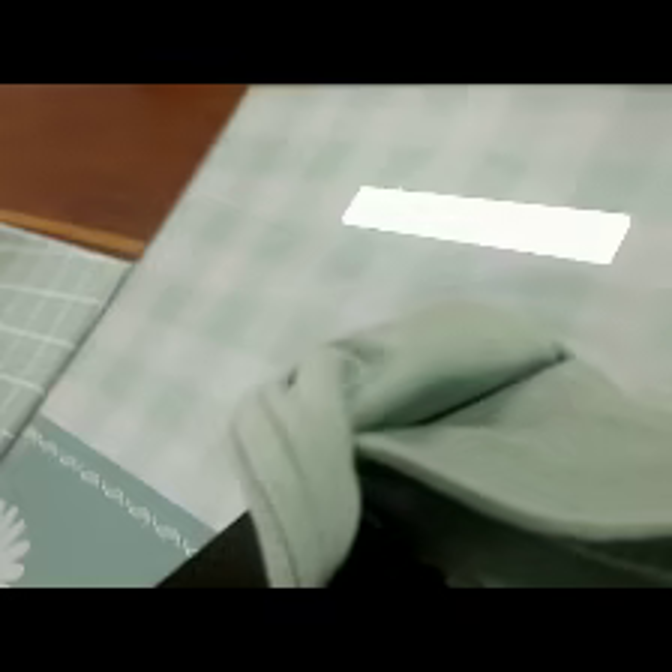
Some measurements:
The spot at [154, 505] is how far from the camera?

Roughly 0.495 meters from the viewpoint.

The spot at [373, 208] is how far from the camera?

Roughly 0.517 meters from the viewpoint.

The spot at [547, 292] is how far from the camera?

Roughly 0.407 meters from the viewpoint.

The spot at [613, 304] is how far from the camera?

Roughly 0.378 meters from the viewpoint.

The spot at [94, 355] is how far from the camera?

Roughly 0.640 meters from the viewpoint.

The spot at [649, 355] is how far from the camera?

Roughly 0.354 meters from the viewpoint.

